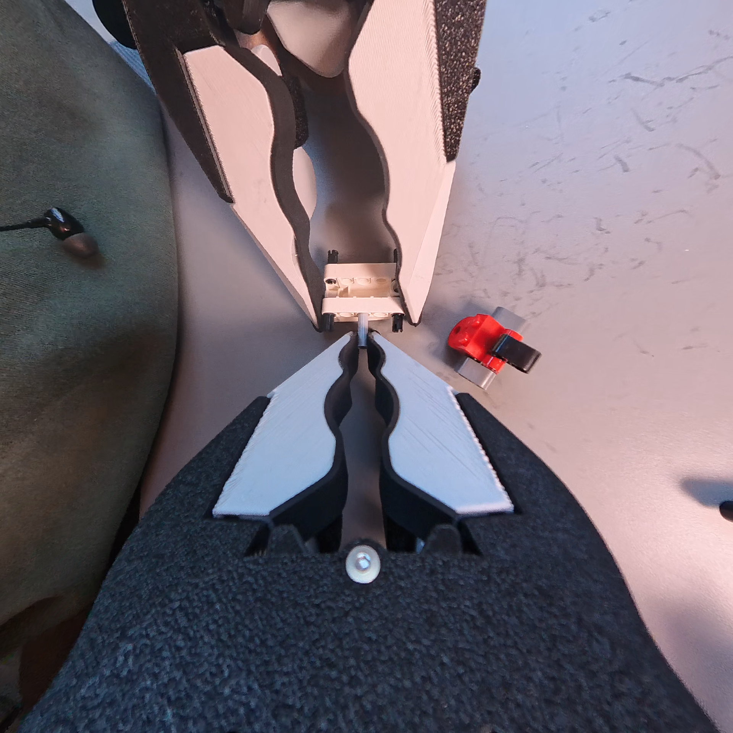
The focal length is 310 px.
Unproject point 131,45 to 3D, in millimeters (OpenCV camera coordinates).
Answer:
(-163, -223, 213)

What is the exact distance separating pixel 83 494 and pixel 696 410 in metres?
0.281

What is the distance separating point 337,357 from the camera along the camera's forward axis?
0.376ft

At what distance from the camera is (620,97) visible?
0.133 m

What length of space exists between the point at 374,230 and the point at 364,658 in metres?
0.160

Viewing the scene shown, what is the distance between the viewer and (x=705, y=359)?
0.387 feet

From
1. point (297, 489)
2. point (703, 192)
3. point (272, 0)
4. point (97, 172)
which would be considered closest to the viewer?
point (297, 489)

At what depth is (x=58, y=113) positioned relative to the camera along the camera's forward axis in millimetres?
155

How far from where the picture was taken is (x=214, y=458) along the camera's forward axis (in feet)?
0.246

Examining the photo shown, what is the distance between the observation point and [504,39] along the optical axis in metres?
0.148

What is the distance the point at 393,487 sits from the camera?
0.071 m

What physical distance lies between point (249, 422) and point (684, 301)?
0.548 feet

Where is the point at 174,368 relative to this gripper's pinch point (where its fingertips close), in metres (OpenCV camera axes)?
(-0.117, 0.016, 0.034)

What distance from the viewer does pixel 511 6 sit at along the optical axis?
148mm

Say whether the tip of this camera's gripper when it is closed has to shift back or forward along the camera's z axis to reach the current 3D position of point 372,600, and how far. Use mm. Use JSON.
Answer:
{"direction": "back", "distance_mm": 105}

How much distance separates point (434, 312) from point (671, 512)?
0.395 feet

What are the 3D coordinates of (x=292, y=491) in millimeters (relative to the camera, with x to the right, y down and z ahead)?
(-16, 27, 67)

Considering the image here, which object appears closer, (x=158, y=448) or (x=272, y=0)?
(x=272, y=0)

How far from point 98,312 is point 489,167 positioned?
0.655 ft

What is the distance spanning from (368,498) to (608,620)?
0.109m

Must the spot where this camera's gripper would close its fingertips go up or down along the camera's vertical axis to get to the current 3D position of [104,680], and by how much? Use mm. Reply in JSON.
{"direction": "down", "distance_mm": 55}

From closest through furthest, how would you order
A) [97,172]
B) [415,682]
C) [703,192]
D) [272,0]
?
[415,682]
[272,0]
[703,192]
[97,172]

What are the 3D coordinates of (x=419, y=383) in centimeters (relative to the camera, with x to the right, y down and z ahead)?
(1.8, 0.5, 10.1)

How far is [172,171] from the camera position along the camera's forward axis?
19.8 centimetres

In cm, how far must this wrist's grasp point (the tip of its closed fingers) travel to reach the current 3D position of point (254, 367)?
6.7

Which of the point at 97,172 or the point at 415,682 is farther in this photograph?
the point at 97,172

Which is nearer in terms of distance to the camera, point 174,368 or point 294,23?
point 294,23
